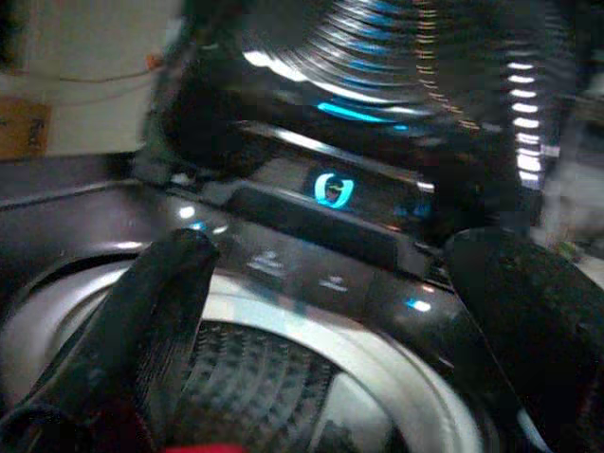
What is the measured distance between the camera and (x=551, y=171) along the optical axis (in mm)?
381

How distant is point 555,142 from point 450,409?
28.4cm

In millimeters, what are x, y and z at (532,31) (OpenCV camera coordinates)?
(238, -202, 394)

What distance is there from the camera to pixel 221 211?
17.62 inches

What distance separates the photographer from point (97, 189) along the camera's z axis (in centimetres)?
40.8

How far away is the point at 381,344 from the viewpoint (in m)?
0.41

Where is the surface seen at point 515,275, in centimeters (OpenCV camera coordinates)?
(4.1, 0.9, 7.3)

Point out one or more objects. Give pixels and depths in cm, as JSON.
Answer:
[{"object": "lit control panel", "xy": [331, 189], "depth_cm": 42.8}]

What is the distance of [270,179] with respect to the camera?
0.44 metres

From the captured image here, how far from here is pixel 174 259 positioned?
79 millimetres

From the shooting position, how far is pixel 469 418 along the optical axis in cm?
36.2

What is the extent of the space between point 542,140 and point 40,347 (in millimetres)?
520

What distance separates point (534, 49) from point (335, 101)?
0.692 feet

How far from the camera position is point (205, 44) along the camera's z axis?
1.417 feet

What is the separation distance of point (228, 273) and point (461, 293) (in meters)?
0.37

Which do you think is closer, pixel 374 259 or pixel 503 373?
pixel 503 373
